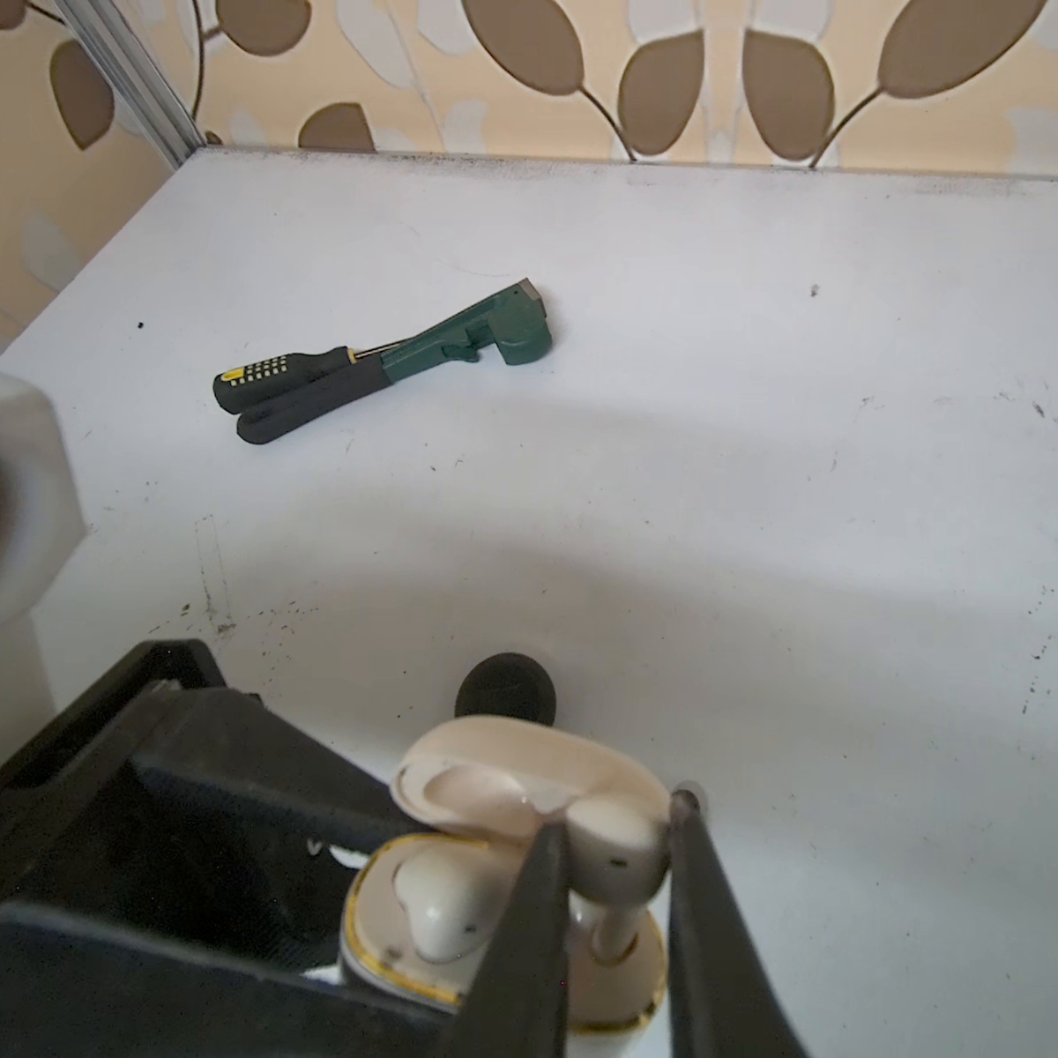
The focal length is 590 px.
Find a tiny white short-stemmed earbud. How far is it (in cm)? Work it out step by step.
Pixel: (614, 835)
Opposite edges: (613, 797), (628, 951)
Apparent size = sqrt((628 - 613)**2 + (951 - 797)**2) = 155 px
True size ~ 2.5 cm
Depth = focal length * true size / apparent size = 590 * 2.5 / 155 = 9.5 cm
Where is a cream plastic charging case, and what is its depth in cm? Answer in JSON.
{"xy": [491, 777], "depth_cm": 10.2}
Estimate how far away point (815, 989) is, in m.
0.232
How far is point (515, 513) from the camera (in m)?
0.357
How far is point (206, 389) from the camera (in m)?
0.444
